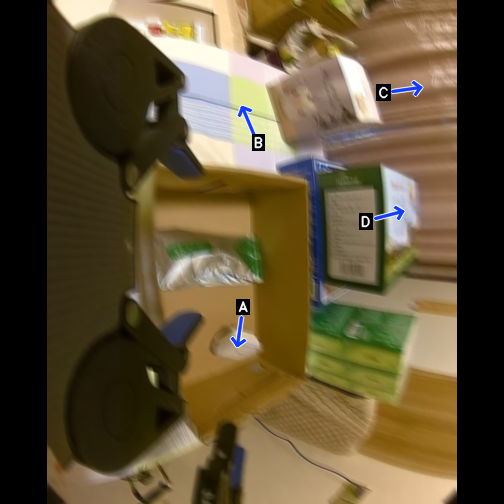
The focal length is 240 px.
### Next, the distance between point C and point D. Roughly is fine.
Roughly 1.16m.

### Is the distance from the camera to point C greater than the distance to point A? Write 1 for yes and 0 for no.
1

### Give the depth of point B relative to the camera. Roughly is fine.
That's 0.39m.

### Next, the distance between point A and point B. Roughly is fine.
~0.42m

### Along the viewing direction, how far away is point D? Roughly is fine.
0.37m or so.

